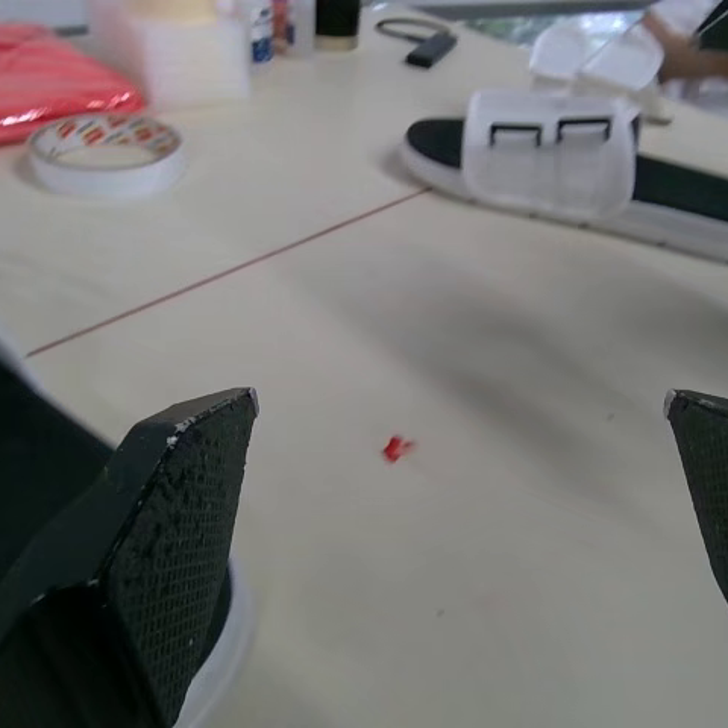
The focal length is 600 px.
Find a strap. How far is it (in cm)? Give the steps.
Location: (551, 155)
Edges: (462, 149), (633, 163)
Size in pixels = sqrt((633 - 462)^2 + (163 - 149)^2) = 172 px
Real size ≈ 10.3 cm
Distance = focal length * real size / size in pixels = 600 * 10.3 / 172 = 35.9 cm
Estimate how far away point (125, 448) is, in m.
0.072
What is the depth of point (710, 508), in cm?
9.0
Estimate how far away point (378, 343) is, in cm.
28.1
